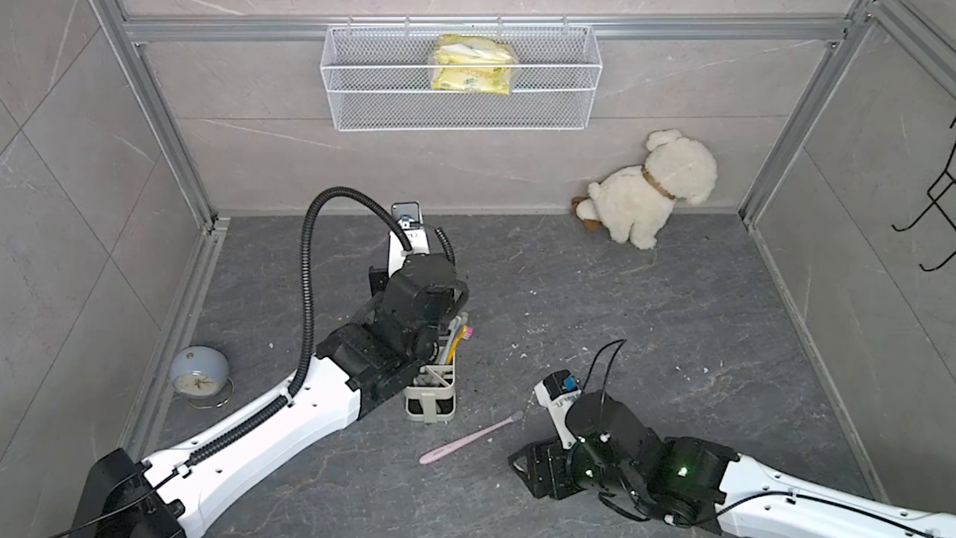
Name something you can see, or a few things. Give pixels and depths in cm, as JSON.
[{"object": "black wire hook rack", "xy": [947, 180], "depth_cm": 77.5}, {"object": "white wire mesh basket", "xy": [407, 77], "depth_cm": 91.7}, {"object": "white plush dog toy", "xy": [633, 204], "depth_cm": 111.6}, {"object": "yellow wipes packet", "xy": [464, 63], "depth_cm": 89.5}]
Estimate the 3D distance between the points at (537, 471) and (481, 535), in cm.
19.1
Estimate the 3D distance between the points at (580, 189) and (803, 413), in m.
0.57
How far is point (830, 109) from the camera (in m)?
1.04
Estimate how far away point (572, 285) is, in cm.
112.1
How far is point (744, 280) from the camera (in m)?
1.12
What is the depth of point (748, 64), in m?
1.00
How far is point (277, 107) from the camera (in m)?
1.06
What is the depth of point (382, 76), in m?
0.92
